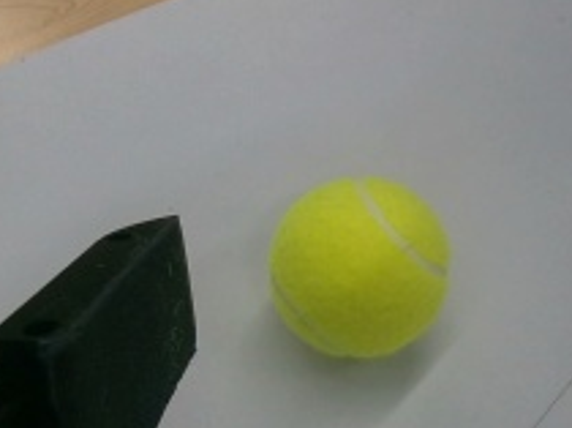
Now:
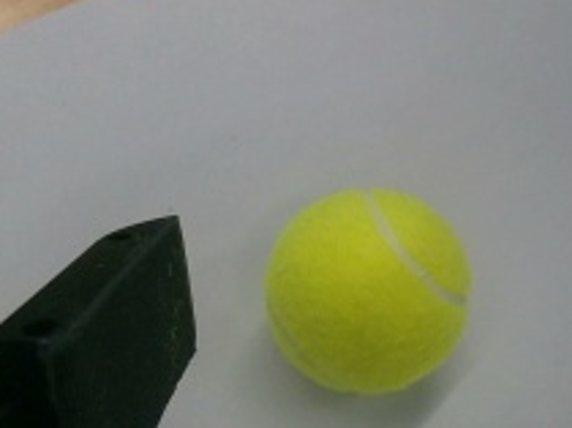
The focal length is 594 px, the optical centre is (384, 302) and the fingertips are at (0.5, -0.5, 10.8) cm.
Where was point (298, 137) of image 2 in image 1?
[296, 142]
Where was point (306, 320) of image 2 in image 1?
[305, 287]
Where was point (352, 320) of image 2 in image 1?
[345, 285]
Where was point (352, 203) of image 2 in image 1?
[344, 187]
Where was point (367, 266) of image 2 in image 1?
[357, 238]
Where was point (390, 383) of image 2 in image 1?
[381, 345]
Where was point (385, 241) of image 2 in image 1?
[372, 216]
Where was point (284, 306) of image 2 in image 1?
[286, 277]
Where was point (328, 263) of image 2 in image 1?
[323, 236]
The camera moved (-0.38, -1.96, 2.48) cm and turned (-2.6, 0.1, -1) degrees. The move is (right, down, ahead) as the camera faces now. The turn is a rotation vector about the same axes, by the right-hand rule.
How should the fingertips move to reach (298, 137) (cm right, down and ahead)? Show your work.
In image 1: (296, 142)
Lens distortion: small
Corrected for the turn = (296, 142) rotated by (2.6, -0.1, 1) degrees = (297, 111)
Shift in y = 111 − 137 = -26 px
Pixels from centre = 111 − 302 = -191 px
Depth = (focal length × move down − pixels from centre × move ahead) / shift = (594 × (-1.96) − (-191) × 2.48) / (-26) = (-1164.24 − (-473.68)) / (-26) = -690.56 / (-26) = 26.6 cm
Right of the camera = (x − centre x) × depth / focal length = (298 − 384) × 26.6 / 594 = -3.9 cm
Down from the camera = (y − centre y) × depth / focal length = (137 − 302) × 26.6 / 594 = -7.4 cm
From the fingertips = (right, down, depth) − fingertips = (-3.9, -7.4, 26.6) − (0.5, -0.5, 10.8) = (-4.4, -6.9, 15.8) cm
Is that point where the fingertips would close? no
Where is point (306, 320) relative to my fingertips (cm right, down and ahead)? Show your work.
In image 1: (305, 287)
Lens distortion: small
Corrected for the turn = (305, 287) rotated by (2.6, -0.1, 1) degrees = (304, 259)
Shift in y = 259 − 320 = -61 px
Pixels from centre = 259 − 302 = -43 px
Depth = (focal length × move down − pixels from centre × move ahead) / shift = (594 × (-1.96) − (-43) × 2.48) / (-61) = (-1164.24 − (-106.64)) / (-61) = -1057.6 / (-61) = 17.3 cm
Right of the camera = (x − centre x) × depth / focal length = (306 − 384) × 17.3 / 594 = -2.3 cm
Down from the camera = (y − centre y) × depth / focal length = (320 − 302) × 17.3 / 594 = 0.5 cm
From the fingertips = (right, down, depth) − fingertips = (-2.3, 0.5, 17.3) − (0.5, -0.5, 10.8) = (-2.8, 1.0, 6.5) cm
Is that point where the fingertips would close? no
